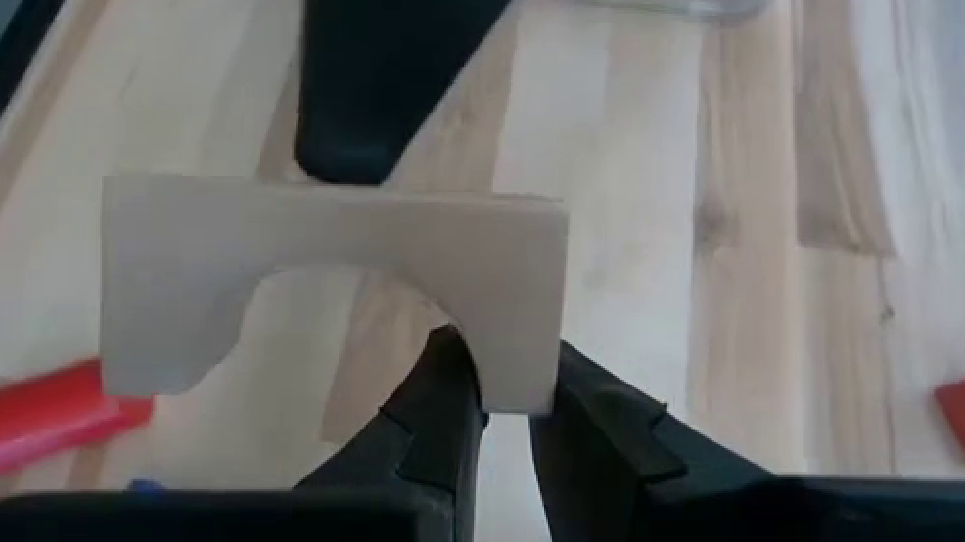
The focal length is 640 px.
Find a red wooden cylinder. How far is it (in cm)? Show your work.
Location: (4, 425)
Endpoints: (31, 378), (53, 451)
Apparent size = sqrt((53 - 31)^2 + (451 - 378)^2) = 76 px
Real size ≈ 2.6 cm
Distance from the camera = focal length * real size / apparent size = 640 * 2.6 / 76 = 21.9 cm
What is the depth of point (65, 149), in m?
0.29
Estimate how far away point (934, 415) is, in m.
0.24
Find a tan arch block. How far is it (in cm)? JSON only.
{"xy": [200, 233], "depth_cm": 8.2}
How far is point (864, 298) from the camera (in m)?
0.26
